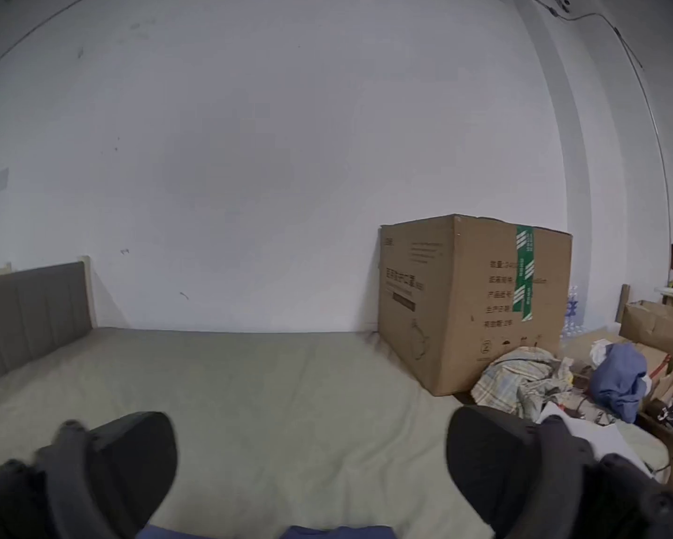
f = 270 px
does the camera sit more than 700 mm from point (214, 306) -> yes
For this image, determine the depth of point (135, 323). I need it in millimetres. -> 1074 mm
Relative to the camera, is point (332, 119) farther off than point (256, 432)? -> yes
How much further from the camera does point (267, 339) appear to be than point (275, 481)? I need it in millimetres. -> 698 mm
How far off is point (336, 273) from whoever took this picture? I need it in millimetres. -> 1194 mm
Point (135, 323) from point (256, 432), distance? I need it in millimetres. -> 1028 mm
